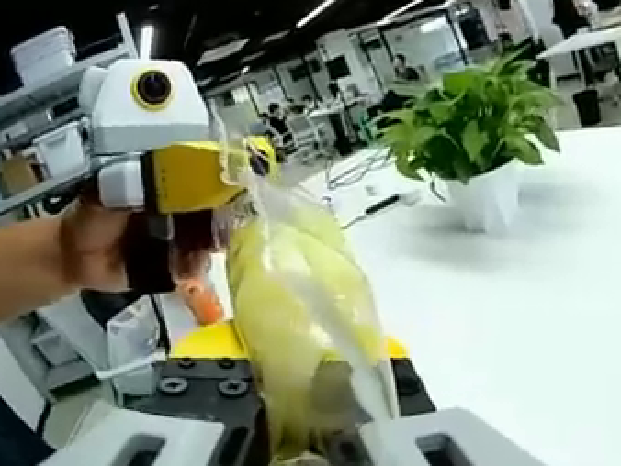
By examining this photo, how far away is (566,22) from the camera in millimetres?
3230

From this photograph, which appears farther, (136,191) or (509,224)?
(509,224)

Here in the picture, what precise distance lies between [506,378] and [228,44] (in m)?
5.586

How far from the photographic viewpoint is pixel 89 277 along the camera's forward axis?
25.3 cm

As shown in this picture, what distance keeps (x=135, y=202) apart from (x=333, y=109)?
565.2 centimetres

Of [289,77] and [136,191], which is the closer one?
[136,191]

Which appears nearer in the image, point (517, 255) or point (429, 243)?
point (517, 255)

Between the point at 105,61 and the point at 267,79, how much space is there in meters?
3.818

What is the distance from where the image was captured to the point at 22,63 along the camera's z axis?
169.6 cm

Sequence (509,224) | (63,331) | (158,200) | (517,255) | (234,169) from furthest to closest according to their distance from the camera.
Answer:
(63,331) → (509,224) → (517,255) → (158,200) → (234,169)

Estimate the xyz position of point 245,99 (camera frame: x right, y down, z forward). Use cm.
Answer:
(-95.4, -192.9, 535.3)

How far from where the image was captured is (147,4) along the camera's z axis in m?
3.182

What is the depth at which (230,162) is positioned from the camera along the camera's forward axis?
0.125 meters

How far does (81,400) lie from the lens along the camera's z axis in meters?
1.999

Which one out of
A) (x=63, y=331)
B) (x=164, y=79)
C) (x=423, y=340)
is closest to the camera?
(x=164, y=79)

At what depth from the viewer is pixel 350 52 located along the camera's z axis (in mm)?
5226

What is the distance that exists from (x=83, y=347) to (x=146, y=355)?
22.5 centimetres

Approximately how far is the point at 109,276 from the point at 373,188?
1.107m

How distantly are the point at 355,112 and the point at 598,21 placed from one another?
3611 millimetres

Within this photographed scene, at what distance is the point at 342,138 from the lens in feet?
18.222

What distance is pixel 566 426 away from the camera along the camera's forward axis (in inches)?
11.48

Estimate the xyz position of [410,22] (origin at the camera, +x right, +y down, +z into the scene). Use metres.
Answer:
(1.549, -3.058, 5.014)

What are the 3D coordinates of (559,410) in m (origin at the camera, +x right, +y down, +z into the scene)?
(0.256, 0.202, 0.315)
